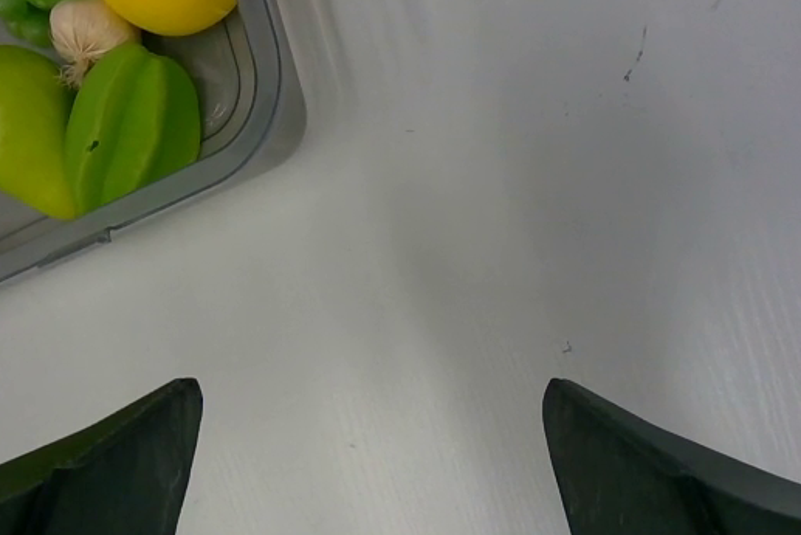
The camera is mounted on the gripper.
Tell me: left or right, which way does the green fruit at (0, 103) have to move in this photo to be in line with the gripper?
right
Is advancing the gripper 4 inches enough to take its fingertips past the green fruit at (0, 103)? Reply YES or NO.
NO
